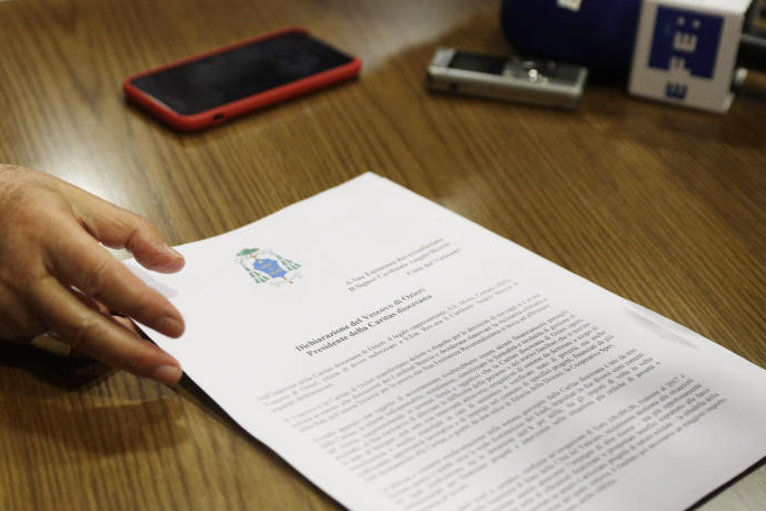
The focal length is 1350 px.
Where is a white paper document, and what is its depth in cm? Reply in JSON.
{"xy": [464, 387], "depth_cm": 61.9}
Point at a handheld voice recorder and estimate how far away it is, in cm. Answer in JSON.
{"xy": [506, 77], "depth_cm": 81.5}
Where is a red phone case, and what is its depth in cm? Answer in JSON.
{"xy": [239, 103], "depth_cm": 79.5}
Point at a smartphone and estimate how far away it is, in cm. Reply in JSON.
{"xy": [239, 79], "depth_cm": 82.0}
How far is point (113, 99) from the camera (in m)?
0.820
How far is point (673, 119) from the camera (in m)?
0.799
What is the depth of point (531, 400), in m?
0.612
